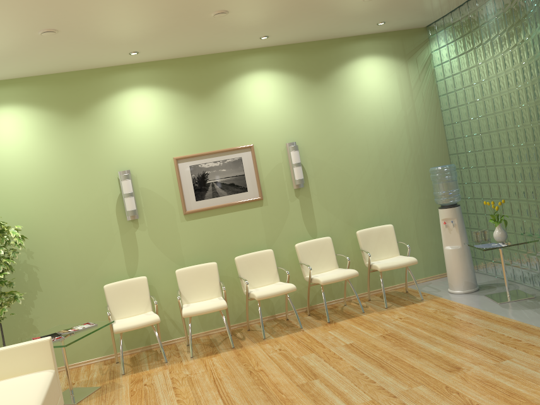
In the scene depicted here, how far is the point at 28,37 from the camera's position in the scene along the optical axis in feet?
16.0

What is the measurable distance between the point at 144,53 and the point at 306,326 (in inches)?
141

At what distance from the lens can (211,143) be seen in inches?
267

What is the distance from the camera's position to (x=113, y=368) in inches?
240

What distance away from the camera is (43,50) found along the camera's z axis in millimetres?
5338

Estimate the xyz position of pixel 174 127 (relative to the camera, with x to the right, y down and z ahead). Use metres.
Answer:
(-1.15, -0.90, 6.66)

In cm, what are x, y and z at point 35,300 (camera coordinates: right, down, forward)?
(-264, 110, 628)

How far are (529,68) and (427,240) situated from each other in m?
2.81

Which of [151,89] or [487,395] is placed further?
[151,89]

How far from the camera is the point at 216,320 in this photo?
6.80m

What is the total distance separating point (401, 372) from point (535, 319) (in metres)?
1.60

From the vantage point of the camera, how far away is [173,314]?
667 cm

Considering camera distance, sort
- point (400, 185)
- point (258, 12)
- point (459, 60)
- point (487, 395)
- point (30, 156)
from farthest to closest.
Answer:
point (400, 185) → point (459, 60) → point (30, 156) → point (258, 12) → point (487, 395)

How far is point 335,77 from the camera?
23.6 ft

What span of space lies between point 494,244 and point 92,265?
14.6 feet

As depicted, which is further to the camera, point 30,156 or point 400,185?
point 400,185

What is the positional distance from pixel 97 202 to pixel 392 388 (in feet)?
12.7

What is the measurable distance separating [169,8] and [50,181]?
264 centimetres

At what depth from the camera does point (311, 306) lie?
23.3 feet

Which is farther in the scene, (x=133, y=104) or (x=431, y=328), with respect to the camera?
(x=133, y=104)

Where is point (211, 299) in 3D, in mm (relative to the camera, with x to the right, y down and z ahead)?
(-682, 1117, 6478)

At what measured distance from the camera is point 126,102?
6.52 m

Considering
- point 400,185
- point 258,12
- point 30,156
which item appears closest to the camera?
point 258,12
